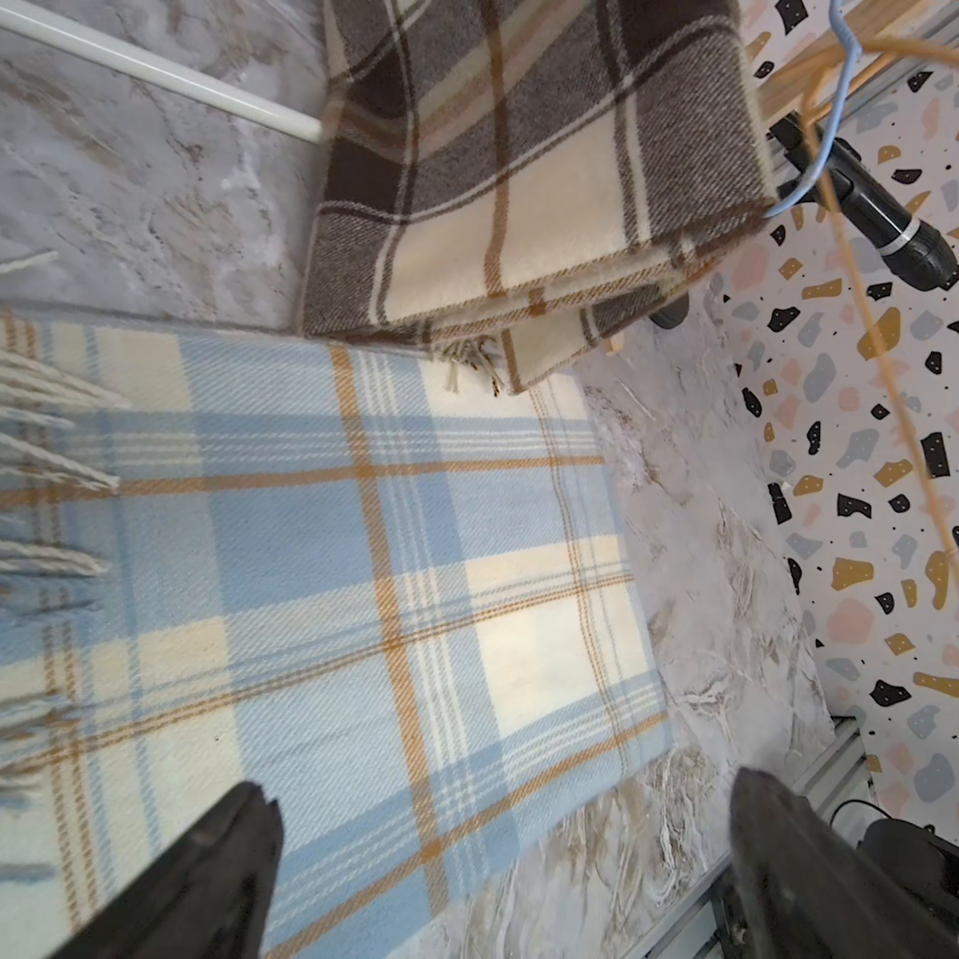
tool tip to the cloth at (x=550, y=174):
27 cm.
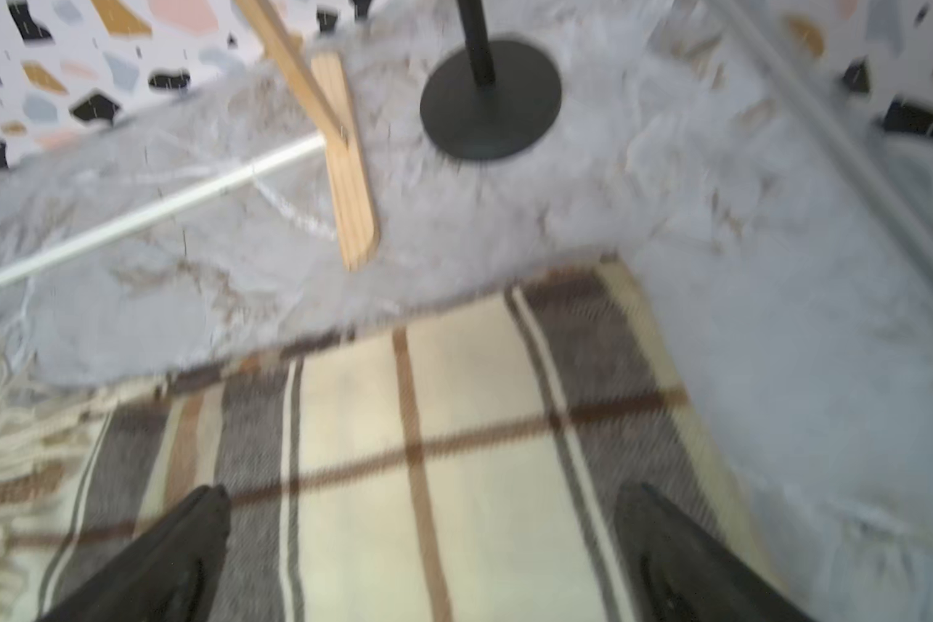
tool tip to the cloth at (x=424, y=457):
13 cm.
